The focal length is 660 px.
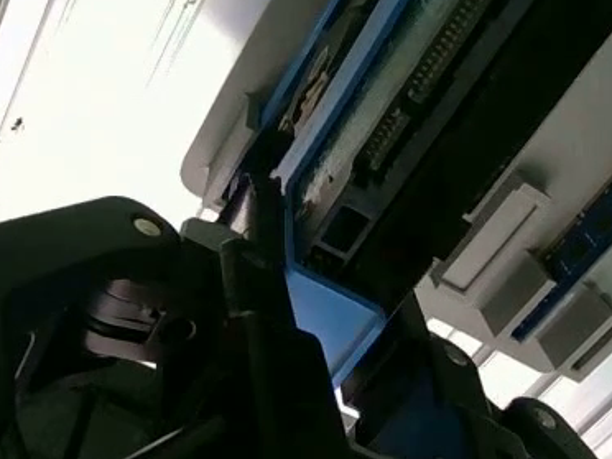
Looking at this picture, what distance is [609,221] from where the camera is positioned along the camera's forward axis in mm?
267

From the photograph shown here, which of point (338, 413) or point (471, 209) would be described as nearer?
point (338, 413)

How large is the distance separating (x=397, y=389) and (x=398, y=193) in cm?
4.0

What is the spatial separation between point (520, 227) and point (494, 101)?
183mm

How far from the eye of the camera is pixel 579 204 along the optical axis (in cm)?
28.2

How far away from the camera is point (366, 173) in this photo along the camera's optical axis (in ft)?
0.38

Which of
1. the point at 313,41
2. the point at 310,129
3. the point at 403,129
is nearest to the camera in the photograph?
the point at 403,129

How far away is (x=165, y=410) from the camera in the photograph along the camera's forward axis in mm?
95

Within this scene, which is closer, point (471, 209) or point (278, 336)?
point (278, 336)

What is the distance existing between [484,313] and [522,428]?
0.611 feet

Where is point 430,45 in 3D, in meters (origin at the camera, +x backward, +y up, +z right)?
(-0.108, 0.029, 0.020)

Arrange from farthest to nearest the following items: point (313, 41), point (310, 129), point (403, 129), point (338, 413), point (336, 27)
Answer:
point (313, 41) → point (336, 27) → point (310, 129) → point (403, 129) → point (338, 413)

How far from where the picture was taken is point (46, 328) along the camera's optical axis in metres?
0.10

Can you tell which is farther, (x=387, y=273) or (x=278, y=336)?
(x=387, y=273)

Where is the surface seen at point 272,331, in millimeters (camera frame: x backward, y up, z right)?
(-92, -15, -5)

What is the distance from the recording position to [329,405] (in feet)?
0.27

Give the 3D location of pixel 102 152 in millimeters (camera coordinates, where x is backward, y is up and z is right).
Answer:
(-268, 32, -84)

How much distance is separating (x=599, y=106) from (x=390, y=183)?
0.608ft

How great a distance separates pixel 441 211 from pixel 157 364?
0.05 m

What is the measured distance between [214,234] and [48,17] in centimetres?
16.3

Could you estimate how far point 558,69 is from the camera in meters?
0.10

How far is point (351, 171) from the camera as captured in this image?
0.11m

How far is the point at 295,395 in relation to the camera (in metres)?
0.08
